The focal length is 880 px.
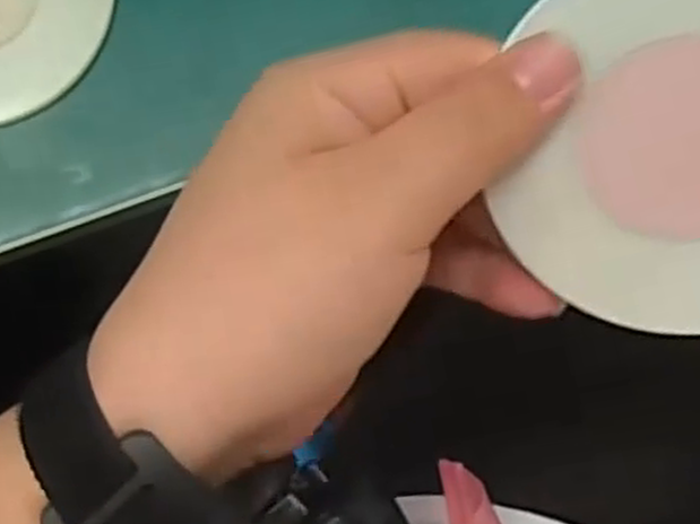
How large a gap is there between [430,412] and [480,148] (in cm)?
52.9

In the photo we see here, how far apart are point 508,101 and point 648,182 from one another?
42 mm

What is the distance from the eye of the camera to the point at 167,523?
0.189 metres

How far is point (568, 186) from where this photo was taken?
0.722 feet

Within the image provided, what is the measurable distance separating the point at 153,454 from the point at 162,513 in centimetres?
1.4

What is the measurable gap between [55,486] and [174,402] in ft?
0.107

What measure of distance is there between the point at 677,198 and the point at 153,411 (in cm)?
13.1

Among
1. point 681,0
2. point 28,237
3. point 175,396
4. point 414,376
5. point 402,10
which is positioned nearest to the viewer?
point 175,396

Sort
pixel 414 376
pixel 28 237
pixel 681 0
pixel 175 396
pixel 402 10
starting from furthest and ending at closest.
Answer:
pixel 414 376 > pixel 402 10 > pixel 28 237 > pixel 681 0 > pixel 175 396

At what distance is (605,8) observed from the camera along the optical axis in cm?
21.6

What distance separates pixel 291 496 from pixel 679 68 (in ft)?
0.444

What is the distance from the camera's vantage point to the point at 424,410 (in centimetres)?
70.7

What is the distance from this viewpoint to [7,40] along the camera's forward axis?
26.1 cm

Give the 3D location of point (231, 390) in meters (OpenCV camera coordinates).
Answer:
(-0.025, 0.027, 0.183)

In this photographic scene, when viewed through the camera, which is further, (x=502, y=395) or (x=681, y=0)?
(x=502, y=395)

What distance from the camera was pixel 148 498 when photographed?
18.6 centimetres

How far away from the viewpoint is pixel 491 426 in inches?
28.22

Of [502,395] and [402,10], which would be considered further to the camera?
[502,395]

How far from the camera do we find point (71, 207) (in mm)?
262

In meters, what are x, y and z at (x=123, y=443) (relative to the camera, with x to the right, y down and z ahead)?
(-0.048, 0.039, 0.184)

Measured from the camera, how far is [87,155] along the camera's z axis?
0.863 ft

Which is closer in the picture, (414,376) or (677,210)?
(677,210)

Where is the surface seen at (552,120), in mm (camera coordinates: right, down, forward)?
(45, -32, 208)
